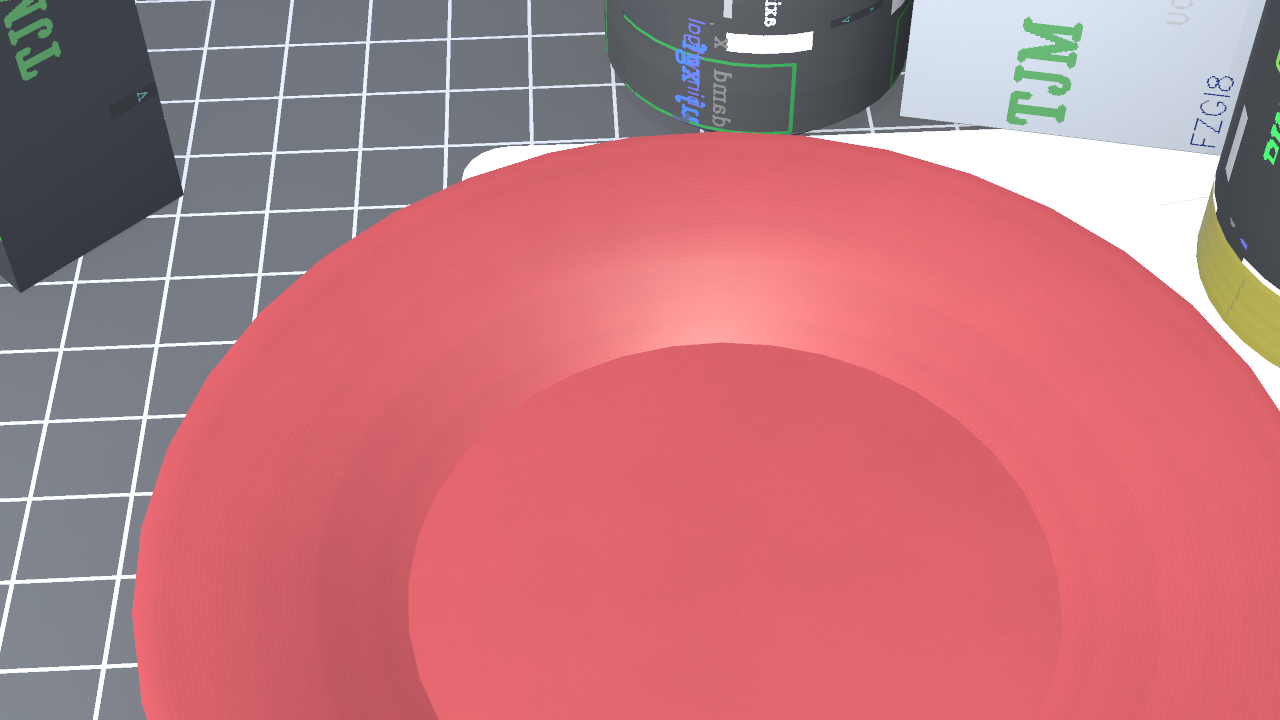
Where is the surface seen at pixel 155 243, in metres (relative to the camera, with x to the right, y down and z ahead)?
(-0.092, -0.022, 0.358)

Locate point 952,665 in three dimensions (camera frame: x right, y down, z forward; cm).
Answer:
(4.8, 4.7, 28.8)

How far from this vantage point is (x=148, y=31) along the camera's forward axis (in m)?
0.402

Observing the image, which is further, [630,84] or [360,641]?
[630,84]

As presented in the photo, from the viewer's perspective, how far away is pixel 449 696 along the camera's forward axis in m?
0.285

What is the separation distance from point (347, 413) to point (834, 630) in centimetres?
8.8

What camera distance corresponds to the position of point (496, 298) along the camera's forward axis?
33.1cm

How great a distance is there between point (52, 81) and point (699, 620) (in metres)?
0.147

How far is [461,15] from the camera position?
40.5 cm

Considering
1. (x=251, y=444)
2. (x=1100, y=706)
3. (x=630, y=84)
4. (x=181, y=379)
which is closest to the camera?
(x=1100, y=706)

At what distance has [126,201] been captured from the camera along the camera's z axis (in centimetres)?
35.6

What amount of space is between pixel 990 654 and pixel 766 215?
0.094 m

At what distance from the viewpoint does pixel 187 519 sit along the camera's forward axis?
29.1 cm

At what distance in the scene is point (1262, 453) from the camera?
0.977 ft

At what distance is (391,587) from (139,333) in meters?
0.080

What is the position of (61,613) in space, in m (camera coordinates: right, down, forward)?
(-0.093, 0.041, 0.301)

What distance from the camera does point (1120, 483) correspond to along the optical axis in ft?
0.998

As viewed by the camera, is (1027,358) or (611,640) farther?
(1027,358)

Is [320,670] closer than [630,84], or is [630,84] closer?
[320,670]

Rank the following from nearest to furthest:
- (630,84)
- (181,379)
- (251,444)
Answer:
(251,444) → (181,379) → (630,84)

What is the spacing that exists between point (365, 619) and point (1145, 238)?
0.165 m

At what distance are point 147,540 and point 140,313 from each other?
0.235 feet

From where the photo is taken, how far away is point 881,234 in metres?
0.338
